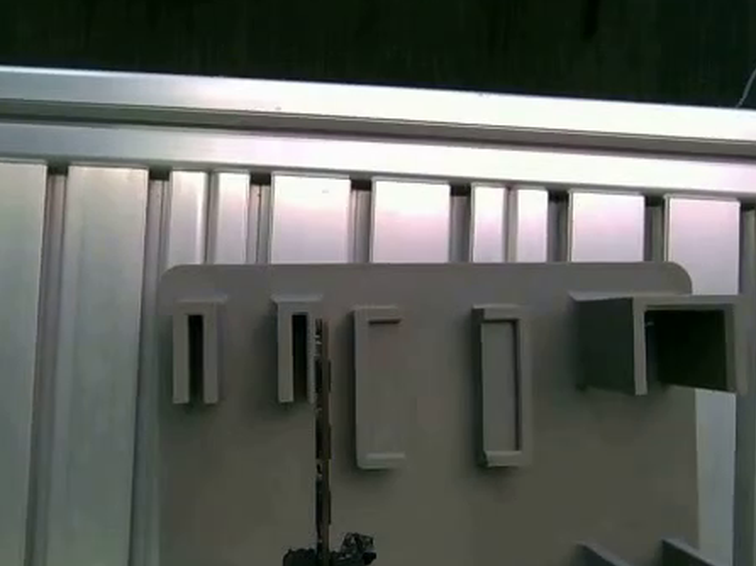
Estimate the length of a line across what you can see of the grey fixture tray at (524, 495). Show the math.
Real span ~ 20.7 cm
Edge pixels: (161, 474), (696, 470)
Span in pixels = sqrt((696 - 161)**2 + (474 - 470)**2) = 535 px
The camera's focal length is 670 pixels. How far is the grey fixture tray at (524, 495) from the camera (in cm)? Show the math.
Depth = focal length * real span / span in pixels = 670 * 20.7 / 535 = 25.9 cm
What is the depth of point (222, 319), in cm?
25.0
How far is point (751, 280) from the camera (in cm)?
27.0
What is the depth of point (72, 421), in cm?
25.7
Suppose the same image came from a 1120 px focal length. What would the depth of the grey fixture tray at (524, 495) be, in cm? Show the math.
Depth = focal length * real span / span in pixels = 1120 * 20.7 / 535 = 43.3 cm
